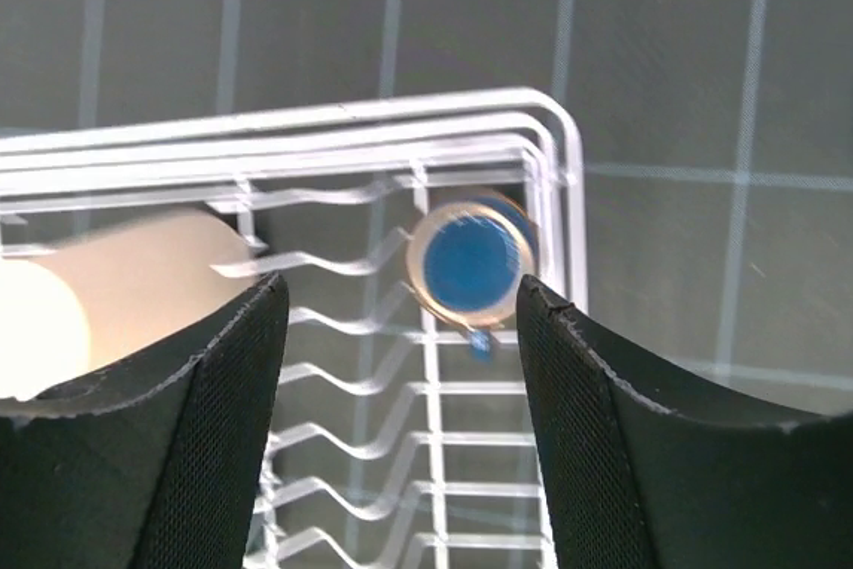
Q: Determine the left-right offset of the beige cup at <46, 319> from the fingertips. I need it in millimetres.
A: 142 left
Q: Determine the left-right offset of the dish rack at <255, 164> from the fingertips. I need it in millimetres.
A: 99 left
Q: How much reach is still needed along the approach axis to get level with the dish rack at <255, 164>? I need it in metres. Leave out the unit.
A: 0.185
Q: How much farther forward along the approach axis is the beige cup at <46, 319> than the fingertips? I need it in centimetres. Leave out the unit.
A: 3.3
